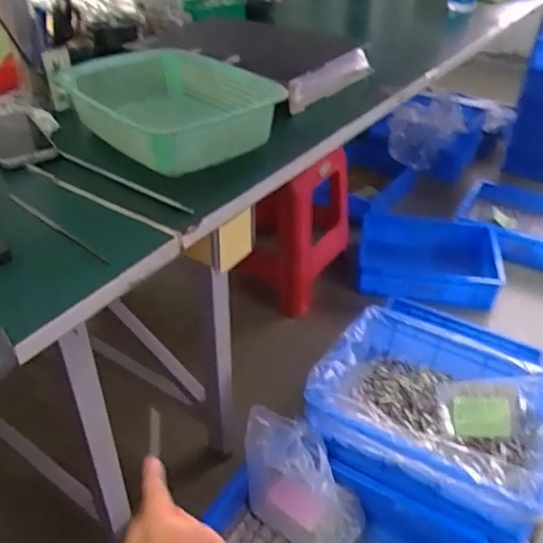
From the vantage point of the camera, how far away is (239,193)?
2.097 ft

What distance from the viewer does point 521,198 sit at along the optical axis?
6.070 ft

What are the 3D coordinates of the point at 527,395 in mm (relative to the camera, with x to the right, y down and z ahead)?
(448, 216, 995)

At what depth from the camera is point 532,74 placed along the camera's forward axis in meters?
1.875

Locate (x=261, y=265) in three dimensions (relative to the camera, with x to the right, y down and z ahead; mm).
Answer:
(-28, -15, 1510)

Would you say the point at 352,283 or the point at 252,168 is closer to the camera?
the point at 252,168

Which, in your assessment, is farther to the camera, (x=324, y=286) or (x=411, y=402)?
(x=324, y=286)

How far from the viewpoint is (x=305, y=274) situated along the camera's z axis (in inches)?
56.29

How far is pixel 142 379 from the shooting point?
1.182 meters

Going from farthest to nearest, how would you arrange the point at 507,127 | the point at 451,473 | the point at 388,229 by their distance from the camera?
the point at 507,127 > the point at 388,229 > the point at 451,473

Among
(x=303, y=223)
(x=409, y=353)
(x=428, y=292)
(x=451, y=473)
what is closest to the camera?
(x=451, y=473)

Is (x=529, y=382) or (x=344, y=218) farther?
(x=344, y=218)

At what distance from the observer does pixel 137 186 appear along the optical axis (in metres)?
0.643

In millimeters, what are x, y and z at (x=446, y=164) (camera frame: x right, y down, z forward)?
(593, -362, 1928)

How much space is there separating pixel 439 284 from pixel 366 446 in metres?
0.714

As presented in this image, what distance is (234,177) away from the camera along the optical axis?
0.666 metres

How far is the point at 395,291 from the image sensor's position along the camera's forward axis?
1541mm

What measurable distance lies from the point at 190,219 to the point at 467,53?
800 millimetres

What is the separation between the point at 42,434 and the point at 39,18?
69.2 centimetres

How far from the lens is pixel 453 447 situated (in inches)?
35.33

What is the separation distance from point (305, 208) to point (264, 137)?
66.5 centimetres

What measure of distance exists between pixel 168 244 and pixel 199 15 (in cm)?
61.6

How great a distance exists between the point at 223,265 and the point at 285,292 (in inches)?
31.00
